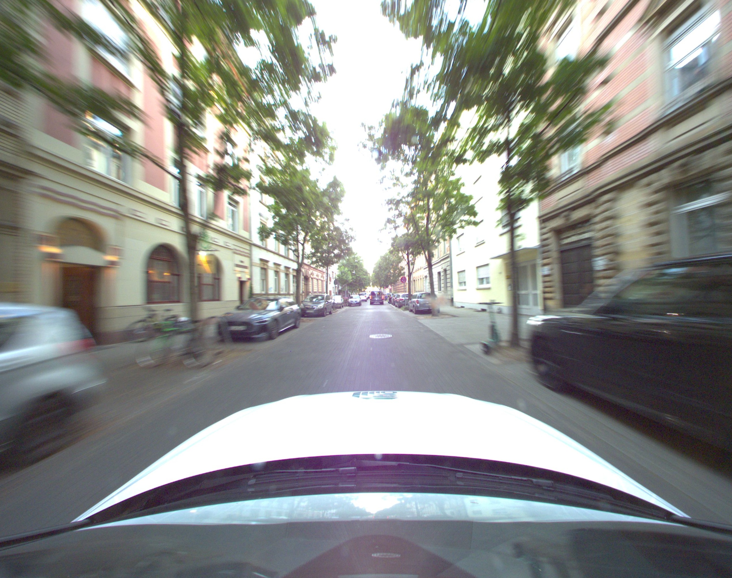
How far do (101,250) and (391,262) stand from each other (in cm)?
4266

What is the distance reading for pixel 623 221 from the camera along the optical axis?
24.2ft

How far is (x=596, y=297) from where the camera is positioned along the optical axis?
3.17 meters

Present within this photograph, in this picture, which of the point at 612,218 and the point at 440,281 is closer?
the point at 612,218

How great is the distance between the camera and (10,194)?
6.01 meters

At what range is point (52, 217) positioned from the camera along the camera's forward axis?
22.8 ft

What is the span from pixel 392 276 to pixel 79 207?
150ft

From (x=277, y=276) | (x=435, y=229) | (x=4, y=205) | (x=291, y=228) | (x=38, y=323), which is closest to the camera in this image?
(x=38, y=323)

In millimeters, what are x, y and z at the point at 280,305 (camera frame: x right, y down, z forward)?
(-3483, 690, 10508)

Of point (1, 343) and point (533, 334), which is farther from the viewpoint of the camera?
point (533, 334)

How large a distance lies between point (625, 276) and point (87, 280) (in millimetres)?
12489

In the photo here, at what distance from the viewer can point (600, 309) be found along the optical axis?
9.93 ft

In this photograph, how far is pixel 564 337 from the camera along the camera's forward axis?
3.62 m

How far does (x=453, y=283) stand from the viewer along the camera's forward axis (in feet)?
78.0

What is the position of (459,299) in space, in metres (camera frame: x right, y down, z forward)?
(7.18, 1.00, 22.23)

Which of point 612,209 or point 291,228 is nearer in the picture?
point 612,209

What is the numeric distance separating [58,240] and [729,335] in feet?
39.6

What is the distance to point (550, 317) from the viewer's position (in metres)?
3.94

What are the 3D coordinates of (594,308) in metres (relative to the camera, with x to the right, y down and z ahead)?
(2.47, 0.23, 3.02)

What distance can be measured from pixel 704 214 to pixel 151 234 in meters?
16.1

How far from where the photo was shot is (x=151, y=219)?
9.97m

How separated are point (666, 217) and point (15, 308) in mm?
11150

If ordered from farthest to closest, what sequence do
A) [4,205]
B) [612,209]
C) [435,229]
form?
[435,229]
[612,209]
[4,205]
